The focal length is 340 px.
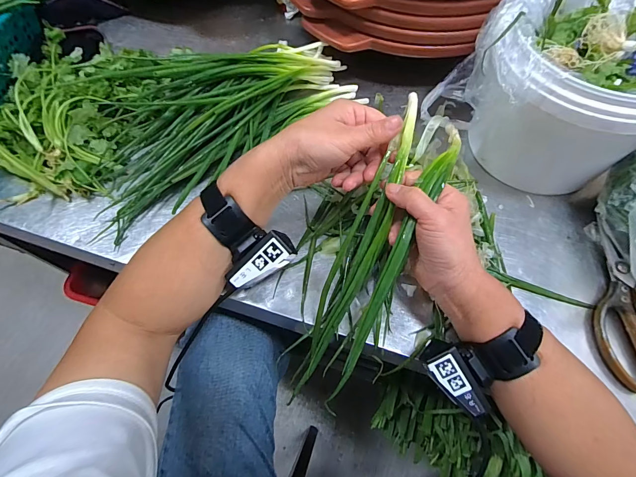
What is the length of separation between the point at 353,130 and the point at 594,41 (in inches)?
11.18

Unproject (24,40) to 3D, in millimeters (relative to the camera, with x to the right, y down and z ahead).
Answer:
(-405, -273, 462)

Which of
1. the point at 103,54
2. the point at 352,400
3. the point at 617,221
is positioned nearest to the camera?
the point at 617,221

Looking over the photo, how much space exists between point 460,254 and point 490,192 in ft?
0.644

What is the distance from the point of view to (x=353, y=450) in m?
1.001

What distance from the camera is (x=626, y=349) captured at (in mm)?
355

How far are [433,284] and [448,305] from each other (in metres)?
0.023

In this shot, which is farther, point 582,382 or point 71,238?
point 71,238

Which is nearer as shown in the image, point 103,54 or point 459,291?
point 459,291

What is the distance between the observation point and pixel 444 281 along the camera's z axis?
0.297 meters

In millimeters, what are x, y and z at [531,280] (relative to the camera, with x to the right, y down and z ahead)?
(242, 48, 380)

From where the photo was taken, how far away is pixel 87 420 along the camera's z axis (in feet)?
0.752

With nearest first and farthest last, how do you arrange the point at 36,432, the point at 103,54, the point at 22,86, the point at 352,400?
1. the point at 36,432
2. the point at 22,86
3. the point at 103,54
4. the point at 352,400

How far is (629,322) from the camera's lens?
1.157 ft

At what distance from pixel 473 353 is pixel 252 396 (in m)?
0.281

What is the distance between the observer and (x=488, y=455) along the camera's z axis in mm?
504

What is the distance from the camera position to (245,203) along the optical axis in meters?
0.312

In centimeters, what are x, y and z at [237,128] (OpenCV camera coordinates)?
(-10.5, -14.2, 43.4)

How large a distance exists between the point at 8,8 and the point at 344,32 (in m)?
0.426

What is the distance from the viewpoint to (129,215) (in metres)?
0.397

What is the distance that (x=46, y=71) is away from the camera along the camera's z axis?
0.437 meters

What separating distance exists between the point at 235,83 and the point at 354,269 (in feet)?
0.973
